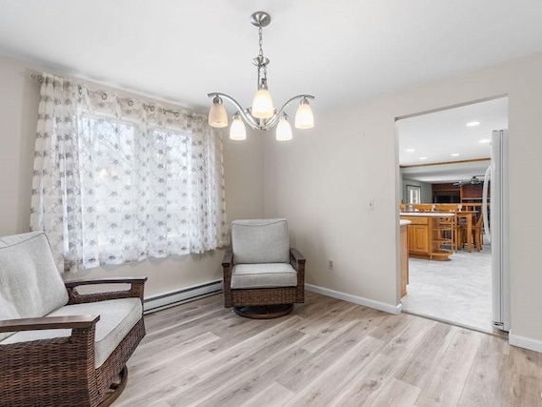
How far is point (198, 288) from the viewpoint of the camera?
3.29 m

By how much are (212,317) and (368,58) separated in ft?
9.10

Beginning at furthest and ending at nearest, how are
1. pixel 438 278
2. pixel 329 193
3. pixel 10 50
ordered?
pixel 438 278 > pixel 329 193 > pixel 10 50

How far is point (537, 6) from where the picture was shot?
61.1 inches

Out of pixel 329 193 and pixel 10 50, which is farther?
pixel 329 193

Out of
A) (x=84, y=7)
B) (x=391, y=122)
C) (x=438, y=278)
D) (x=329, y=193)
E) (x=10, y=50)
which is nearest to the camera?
(x=84, y=7)

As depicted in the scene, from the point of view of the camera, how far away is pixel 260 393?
5.42 ft

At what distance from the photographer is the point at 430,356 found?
2.01 m

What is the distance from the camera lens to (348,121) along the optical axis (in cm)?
315

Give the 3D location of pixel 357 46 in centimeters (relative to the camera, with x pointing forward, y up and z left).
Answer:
(198, 117, -64)

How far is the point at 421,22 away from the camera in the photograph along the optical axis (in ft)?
5.58

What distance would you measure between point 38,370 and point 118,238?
1.50 meters

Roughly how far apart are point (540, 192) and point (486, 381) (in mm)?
1437

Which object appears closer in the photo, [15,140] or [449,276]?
[15,140]

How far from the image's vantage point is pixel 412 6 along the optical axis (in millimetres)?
1557

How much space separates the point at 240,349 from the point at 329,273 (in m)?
1.59

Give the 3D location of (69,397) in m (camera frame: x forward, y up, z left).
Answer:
(1.33, -0.96, 1.00)

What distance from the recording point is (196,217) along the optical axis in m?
3.22

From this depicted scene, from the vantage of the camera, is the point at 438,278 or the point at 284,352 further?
the point at 438,278

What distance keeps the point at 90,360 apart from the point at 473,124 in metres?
5.10

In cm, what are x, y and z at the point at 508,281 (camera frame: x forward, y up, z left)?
(224, -66, -200)

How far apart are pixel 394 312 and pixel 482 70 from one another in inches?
93.9

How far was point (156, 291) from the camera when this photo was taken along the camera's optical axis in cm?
297
